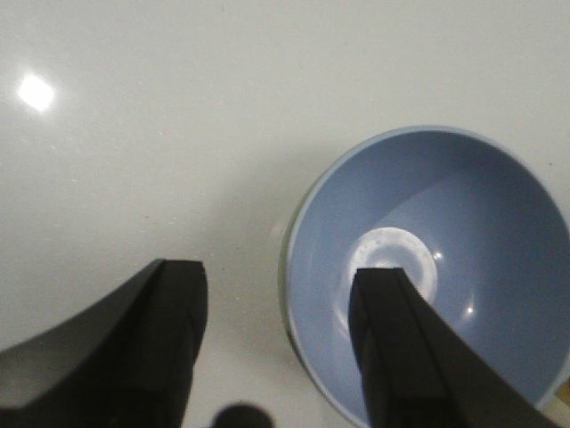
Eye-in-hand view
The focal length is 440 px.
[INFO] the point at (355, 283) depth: 107 mm
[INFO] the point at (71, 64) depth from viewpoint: 250 mm
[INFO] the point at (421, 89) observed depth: 272 mm
